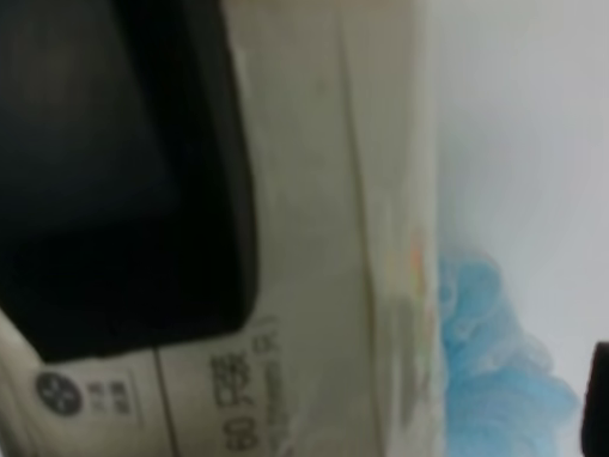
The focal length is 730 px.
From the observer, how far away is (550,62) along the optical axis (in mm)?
396

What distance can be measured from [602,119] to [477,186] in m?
0.082

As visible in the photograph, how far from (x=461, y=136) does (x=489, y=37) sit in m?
0.056

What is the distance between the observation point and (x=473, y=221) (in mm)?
371

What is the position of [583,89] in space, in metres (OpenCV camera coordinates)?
(0.152, -0.076, 0.398)

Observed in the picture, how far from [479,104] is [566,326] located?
0.409 ft

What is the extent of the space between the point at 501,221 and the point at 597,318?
67 mm

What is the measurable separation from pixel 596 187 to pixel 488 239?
67 millimetres

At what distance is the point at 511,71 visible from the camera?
395mm

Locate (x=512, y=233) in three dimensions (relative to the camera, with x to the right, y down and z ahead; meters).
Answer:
(0.106, 0.003, 0.369)

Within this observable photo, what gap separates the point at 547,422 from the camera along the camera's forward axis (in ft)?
0.873

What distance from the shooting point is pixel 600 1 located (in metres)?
0.383

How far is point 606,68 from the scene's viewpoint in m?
0.397

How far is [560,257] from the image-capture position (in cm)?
36.7

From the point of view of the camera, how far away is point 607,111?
15.56 inches

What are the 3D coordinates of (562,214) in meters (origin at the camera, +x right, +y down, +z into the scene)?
(0.134, -0.007, 0.375)

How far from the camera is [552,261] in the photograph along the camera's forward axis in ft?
1.202

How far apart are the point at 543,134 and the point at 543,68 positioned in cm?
3.7
